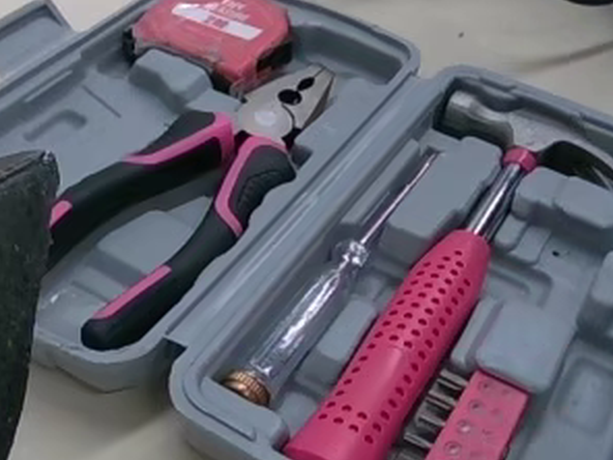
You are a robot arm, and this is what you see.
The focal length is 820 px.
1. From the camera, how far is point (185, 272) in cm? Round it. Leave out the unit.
24
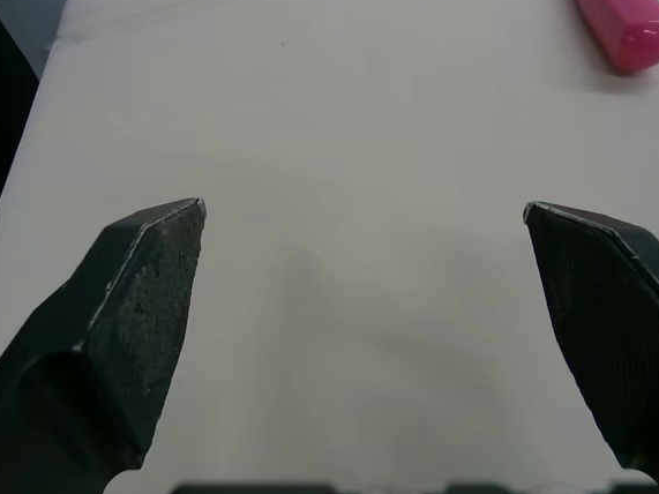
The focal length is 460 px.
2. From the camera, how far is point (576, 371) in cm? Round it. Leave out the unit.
8
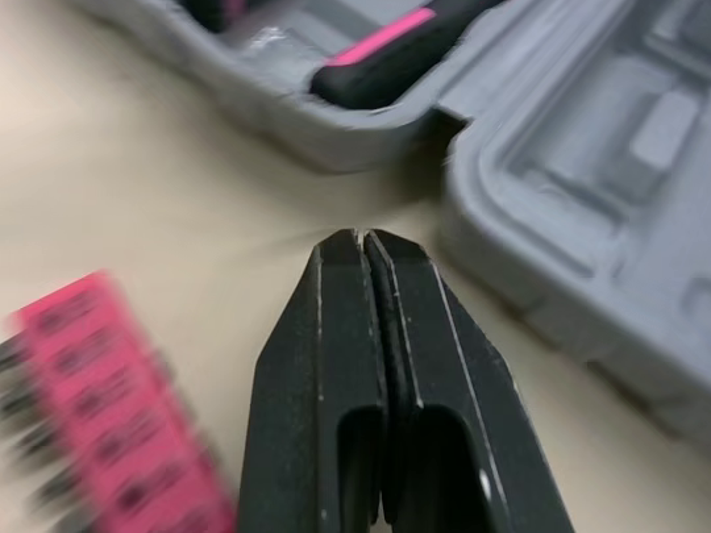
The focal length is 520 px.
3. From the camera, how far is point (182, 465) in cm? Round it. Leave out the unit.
7
